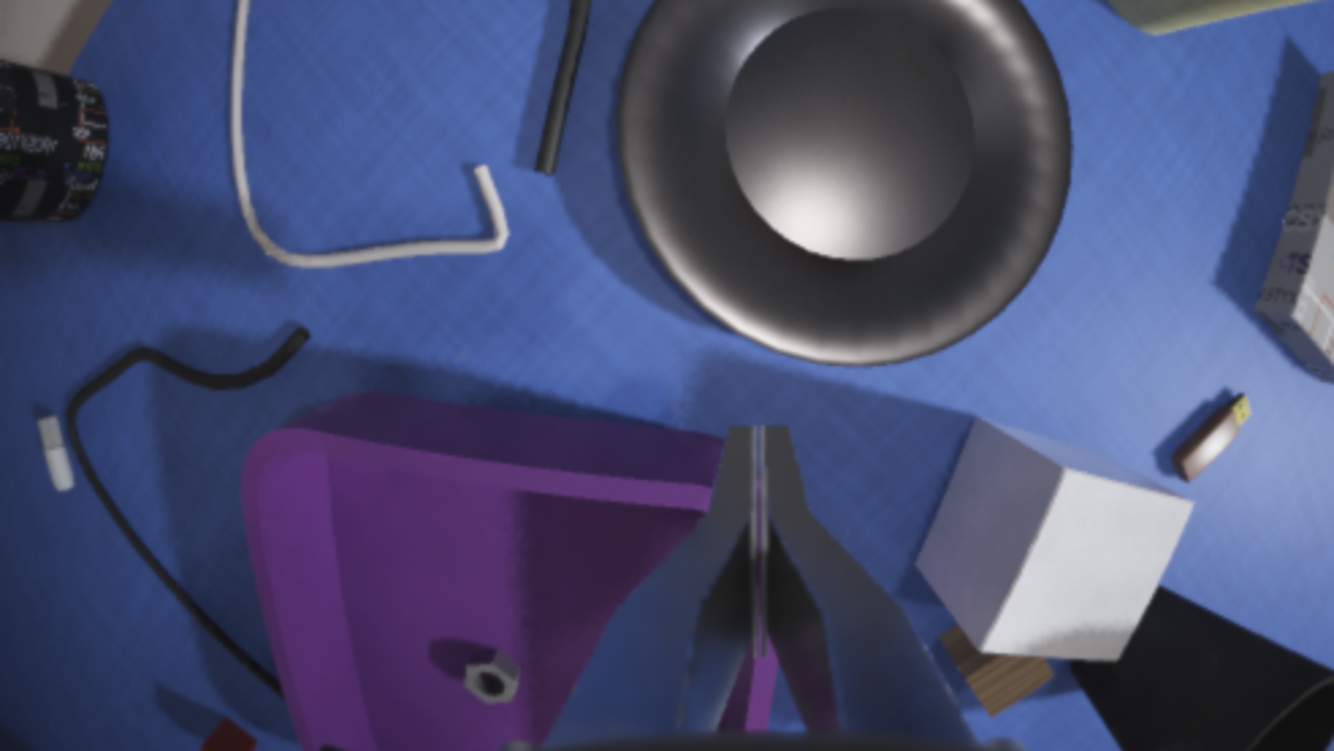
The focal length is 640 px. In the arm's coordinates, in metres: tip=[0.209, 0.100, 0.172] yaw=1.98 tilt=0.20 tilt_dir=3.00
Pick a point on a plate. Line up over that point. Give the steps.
Plate: at (844, 136)
Spot straight below the gripper: (728, 380)
Error right in the picture ~ 0.039 m
Error up in the picture ~ 0.079 m
Picture right, in the arm's axes = (cos(yaw), sin(yaw)) = (cos(1.98), sin(1.98)) = (-0.398, 0.917)
Picture up, in the arm's axes = (-sin(yaw), cos(yaw)) = (-0.917, -0.398)
Move = error right * picture right + error up * picture up = 0.039 * (-0.398, 0.917) + 0.079 * (-0.917, -0.398) = (-0.088, 0.004) m
Goal = tip + move = (0.209, 0.100) + (-0.088, 0.004) = (0.121, 0.104) m
Length of the move = sqrt((-0.088)**2 + 0.004**2) = 0.088 m
Lined up before the move (within 0.02 m)? 0.088 >= 0.02, so no
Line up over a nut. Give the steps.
Nut: at (486, 681)
Spot straight below the gripper: (728, 380)
Error right in the picture ~ -0.098 m
Error up in the picture ~ -0.121 m
Picture right, in the arm's axes = (cos(yaw), sin(yaw)) = (cos(1.98), sin(1.98)) = (-0.398, 0.917)
Picture up, in the arm's axes = (-sin(yaw), cos(yaw)) = (-0.917, -0.398)
Move = error right * picture right + error up * picture up = -0.098 * (-0.398, 0.917) + (-0.121) * (-0.917, -0.398) = (0.150, -0.042) m
Goal = tip + move = (0.209, 0.100) + (0.150, -0.042) = (0.359, 0.058) m
Length of the move = sqrt(0.150**2 + (-0.042)**2) = 0.156 m
Lined up before the move (within 0.02 m)? 0.156 >= 0.02, so no
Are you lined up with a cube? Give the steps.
Cube: at (1047, 546)
Spot straight below the gripper: (728, 380)
Error right in the picture ~ 0.087 m
Error up in the picture ~ -0.041 m
Picture right, in the arm's axes = (cos(yaw), sin(yaw)) = (cos(1.98), sin(1.98)) = (-0.398, 0.917)
Picture up, in the arm's axes = (-sin(yaw), cos(yaw)) = (-0.917, -0.398)
Move = error right * picture right + error up * picture up = 0.087 * (-0.398, 0.917) + (-0.041) * (-0.917, -0.398) = (0.003, 0.096) m
Goal = tip + move = (0.209, 0.100) + (0.003, 0.096) = (0.212, 0.196) m
Length of the move = sqrt(0.003**2 + 0.096**2) = 0.096 m
Lined up (within 0.02 m)? 0.096 >= 0.02, so no
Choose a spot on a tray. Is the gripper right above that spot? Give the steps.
Tray: at (462, 565)
Spot straight below the gripper: (728, 380)
Error right in the picture ~ -0.099 m
Error up in the picture ~ -0.068 m
Picture right, in the arm's axes = (cos(yaw), sin(yaw)) = (cos(1.98), sin(1.98)) = (-0.398, 0.917)
Picture up, in the arm's axes = (-sin(yaw), cos(yaw)) = (-0.917, -0.398)
Move = error right * picture right + error up * picture up = -0.099 * (-0.398, 0.917) + (-0.068) * (-0.917, -0.398) = (0.102, -0.064) m
Goal = tip + move = (0.209, 0.100) + (0.102, -0.064) = (0.311, 0.036) m
Length of the move = sqrt(0.102**2 + (-0.064)**2) = 0.120 m
Lined up (within 0.02 m)? 0.120 >= 0.02, so no
